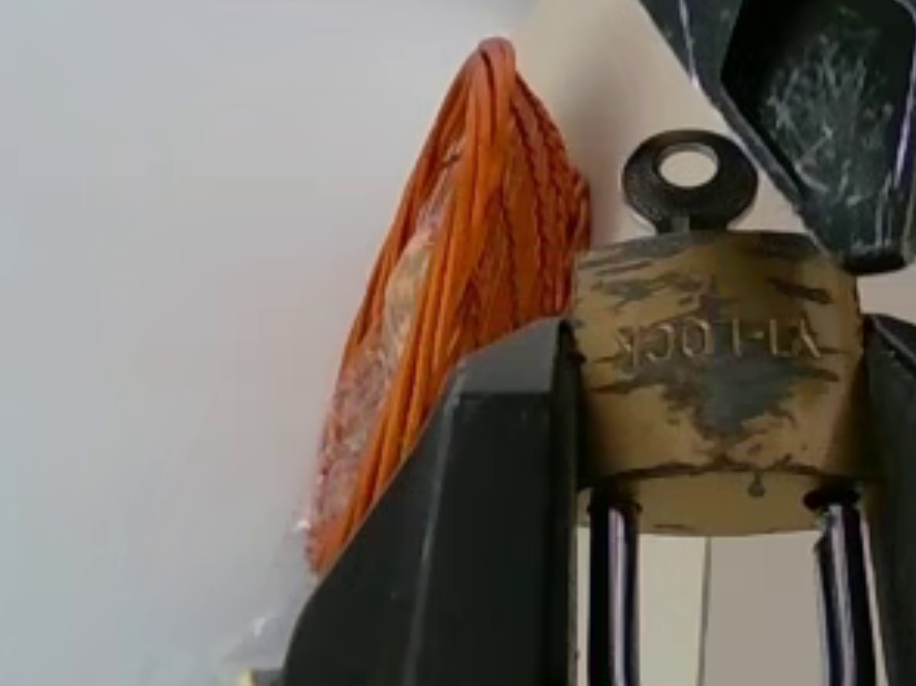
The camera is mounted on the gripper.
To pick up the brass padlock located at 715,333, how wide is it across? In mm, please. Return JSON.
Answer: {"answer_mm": 23}
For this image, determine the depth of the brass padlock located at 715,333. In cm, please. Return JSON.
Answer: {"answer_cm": 9.4}
